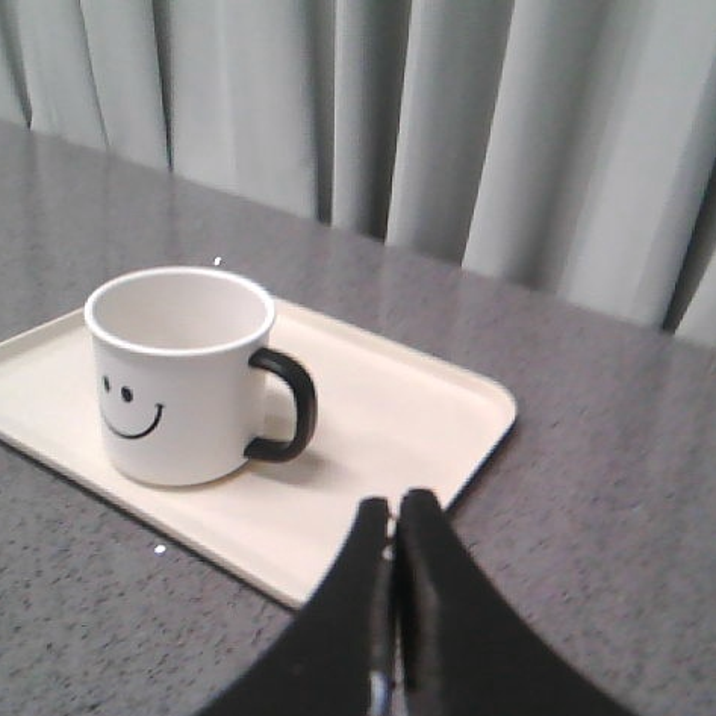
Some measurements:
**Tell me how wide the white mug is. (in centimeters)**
Maybe 9.8 cm.

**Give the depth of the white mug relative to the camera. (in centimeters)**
I'd estimate 43.4 cm.

